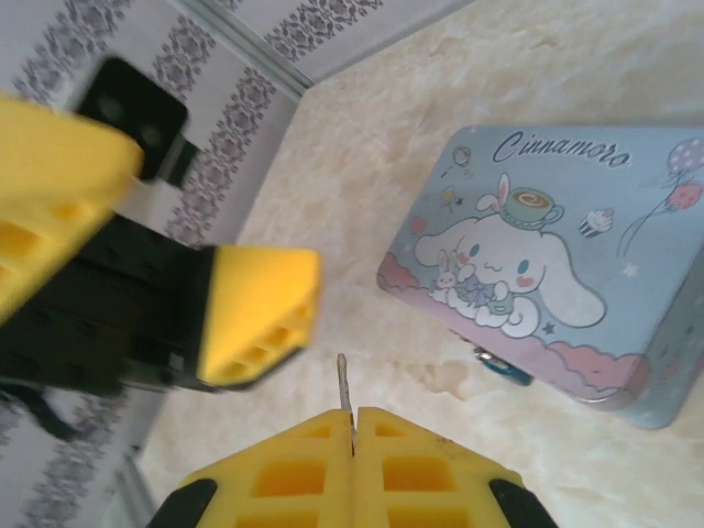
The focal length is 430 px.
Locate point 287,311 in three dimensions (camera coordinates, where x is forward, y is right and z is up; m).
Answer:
(0.144, -0.021, -0.014)

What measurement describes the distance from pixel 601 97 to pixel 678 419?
0.231 meters

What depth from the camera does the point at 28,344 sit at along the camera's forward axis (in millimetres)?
133

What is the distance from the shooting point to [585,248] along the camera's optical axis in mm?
199

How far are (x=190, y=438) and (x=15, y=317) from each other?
0.502 meters

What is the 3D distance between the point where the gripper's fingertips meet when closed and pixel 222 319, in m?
0.087

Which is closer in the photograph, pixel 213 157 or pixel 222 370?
pixel 222 370

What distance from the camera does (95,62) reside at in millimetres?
661

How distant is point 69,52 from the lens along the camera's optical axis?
64.2cm

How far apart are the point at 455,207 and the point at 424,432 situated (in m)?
0.214

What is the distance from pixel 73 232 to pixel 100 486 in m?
0.778

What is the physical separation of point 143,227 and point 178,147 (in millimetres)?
43

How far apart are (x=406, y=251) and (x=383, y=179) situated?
0.216 meters

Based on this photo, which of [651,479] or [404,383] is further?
[404,383]

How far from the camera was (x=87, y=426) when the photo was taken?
0.676 meters

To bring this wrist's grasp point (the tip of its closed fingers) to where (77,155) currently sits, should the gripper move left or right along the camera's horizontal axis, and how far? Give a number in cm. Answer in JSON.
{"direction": "left", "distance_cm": 5.9}

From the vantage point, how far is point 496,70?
421mm

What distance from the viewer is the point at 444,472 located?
0.068 m

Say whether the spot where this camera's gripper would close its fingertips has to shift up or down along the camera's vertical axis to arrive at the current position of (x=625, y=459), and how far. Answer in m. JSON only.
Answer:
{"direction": "down", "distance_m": 0.062}

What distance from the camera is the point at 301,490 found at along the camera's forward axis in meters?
0.074

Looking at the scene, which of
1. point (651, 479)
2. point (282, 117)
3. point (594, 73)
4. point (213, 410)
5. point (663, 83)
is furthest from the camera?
point (282, 117)

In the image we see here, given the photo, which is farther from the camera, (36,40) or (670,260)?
(36,40)

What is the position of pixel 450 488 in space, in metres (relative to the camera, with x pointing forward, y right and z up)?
(0.065, 0.015, -0.033)

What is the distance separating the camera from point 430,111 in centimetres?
47.7

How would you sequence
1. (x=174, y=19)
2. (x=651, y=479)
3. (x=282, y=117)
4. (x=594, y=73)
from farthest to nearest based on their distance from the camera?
(x=282, y=117)
(x=174, y=19)
(x=594, y=73)
(x=651, y=479)

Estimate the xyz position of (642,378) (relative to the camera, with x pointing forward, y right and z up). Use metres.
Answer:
(0.172, 0.117, -0.044)

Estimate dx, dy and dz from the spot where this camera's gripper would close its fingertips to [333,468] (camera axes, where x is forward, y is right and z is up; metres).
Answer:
(-0.026, -0.004, 0.004)
